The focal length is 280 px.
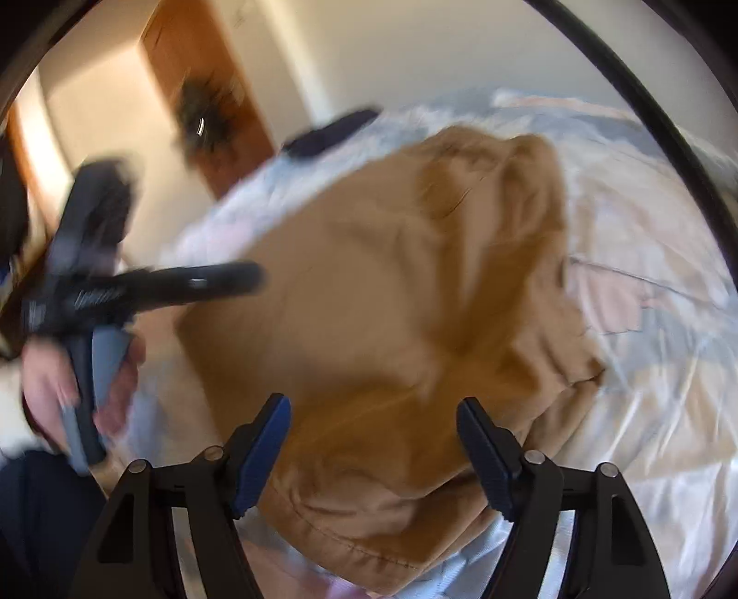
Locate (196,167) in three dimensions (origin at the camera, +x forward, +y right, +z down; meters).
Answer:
(1.482, -1.190, -1.049)

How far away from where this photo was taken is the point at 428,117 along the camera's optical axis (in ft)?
1.488

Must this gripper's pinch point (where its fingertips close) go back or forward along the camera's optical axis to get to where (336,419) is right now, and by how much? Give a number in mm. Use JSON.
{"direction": "forward", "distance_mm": 26}

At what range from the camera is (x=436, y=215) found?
262mm

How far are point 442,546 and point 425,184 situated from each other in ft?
1.095

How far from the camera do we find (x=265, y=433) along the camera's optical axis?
0.284 feet

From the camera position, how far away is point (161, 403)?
209 millimetres

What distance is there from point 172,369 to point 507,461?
28.8 cm

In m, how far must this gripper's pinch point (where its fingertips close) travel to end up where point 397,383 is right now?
0.039

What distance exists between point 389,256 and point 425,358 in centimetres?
11.0

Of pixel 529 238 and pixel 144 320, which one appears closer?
pixel 529 238

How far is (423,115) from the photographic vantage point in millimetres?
458

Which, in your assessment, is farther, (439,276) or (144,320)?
(144,320)

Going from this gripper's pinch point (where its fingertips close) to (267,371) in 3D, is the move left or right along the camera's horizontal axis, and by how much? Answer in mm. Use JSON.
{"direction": "left", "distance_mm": 76}

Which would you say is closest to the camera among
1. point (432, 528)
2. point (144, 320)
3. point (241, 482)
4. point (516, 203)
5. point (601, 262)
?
point (241, 482)

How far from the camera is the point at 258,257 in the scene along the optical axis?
0.953 ft

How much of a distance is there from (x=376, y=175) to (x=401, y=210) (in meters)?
0.088

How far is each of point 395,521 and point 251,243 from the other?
0.320m

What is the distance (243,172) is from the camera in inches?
54.99

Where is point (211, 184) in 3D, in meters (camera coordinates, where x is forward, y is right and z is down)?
(1.591, -1.105, -0.947)

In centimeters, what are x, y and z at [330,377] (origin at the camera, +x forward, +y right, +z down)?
(18.1, -2.6, 3.7)

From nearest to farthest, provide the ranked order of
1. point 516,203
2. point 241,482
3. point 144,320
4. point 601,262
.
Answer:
point 241,482, point 601,262, point 516,203, point 144,320

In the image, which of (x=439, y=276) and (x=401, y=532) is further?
(x=439, y=276)

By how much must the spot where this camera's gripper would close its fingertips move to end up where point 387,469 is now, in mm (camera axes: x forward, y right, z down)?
(-9, 7, 32)

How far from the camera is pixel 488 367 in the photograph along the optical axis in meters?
0.148

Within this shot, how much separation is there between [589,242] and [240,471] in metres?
0.299

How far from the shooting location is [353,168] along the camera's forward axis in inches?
16.35
